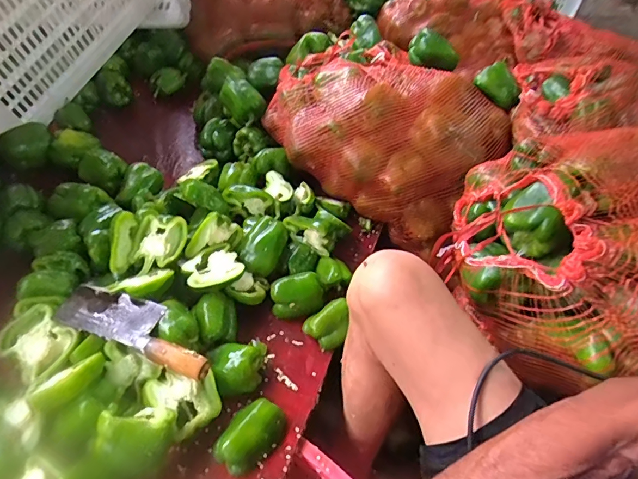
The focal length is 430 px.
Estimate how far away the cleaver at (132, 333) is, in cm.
54.0
